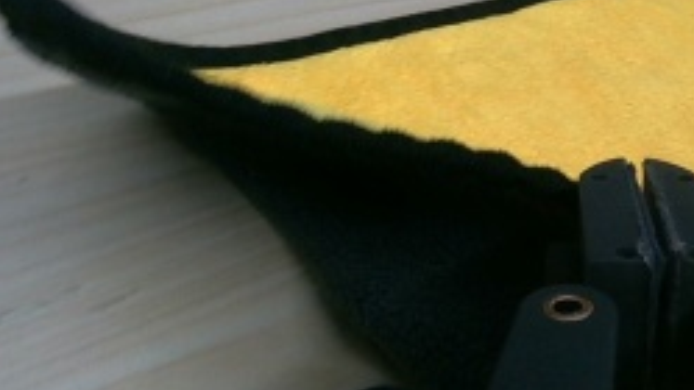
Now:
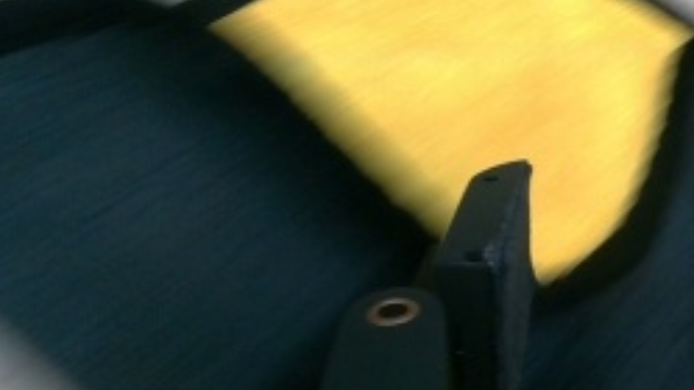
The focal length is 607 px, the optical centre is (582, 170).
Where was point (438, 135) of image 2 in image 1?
out of view
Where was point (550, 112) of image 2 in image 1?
out of view
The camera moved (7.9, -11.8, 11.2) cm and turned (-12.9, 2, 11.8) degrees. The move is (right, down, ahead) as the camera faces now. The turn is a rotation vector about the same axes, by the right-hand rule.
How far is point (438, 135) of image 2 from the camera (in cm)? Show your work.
In image 1: out of view, so can't triangulate
Depth ≈ 16.5 cm
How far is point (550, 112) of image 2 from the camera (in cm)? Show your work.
In image 1: out of view, so can't triangulate
Depth ≈ 18.1 cm
